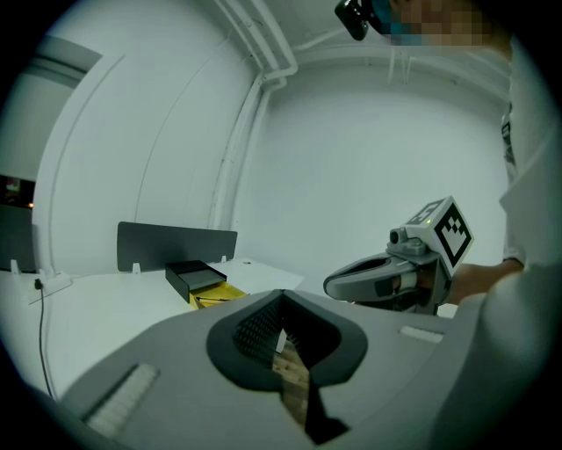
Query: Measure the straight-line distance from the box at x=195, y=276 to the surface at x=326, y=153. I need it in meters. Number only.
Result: 1.309
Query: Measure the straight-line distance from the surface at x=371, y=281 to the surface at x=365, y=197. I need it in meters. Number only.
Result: 1.046
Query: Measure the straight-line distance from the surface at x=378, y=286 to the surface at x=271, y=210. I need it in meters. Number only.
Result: 1.101
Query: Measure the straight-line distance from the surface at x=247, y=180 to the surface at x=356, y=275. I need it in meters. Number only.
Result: 1.172
